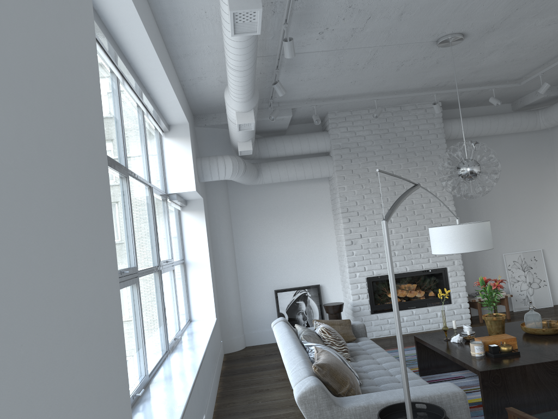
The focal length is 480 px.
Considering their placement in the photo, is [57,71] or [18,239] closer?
[18,239]

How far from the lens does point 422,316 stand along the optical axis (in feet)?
22.1

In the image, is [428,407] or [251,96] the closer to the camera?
[428,407]

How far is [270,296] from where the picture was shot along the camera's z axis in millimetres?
7207

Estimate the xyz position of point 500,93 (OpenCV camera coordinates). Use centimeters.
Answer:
(319, -167, 695)

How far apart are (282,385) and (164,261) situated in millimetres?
1780

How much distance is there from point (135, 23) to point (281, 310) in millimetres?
4988

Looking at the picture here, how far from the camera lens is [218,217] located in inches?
275

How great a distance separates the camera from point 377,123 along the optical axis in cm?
691

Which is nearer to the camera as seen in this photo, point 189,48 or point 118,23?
point 118,23

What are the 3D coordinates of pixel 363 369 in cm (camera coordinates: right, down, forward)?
(68, 128, 389)

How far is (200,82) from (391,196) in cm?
323

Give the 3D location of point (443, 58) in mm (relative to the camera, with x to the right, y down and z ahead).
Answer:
(1755, -1616, 5163)

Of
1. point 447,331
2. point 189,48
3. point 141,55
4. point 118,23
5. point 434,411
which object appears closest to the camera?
point 434,411

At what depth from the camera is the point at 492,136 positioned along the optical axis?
25.0 feet

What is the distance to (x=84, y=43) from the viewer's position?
1.66 metres

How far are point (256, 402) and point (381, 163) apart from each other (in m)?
3.76

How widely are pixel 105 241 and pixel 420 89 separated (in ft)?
17.9

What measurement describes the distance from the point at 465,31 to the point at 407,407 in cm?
378

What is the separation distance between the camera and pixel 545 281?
7.45m

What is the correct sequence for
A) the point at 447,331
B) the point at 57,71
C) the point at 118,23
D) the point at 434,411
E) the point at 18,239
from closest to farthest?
the point at 18,239, the point at 57,71, the point at 434,411, the point at 118,23, the point at 447,331

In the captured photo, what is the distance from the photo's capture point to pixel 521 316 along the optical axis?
22.9ft

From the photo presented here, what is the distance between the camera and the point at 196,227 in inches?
249
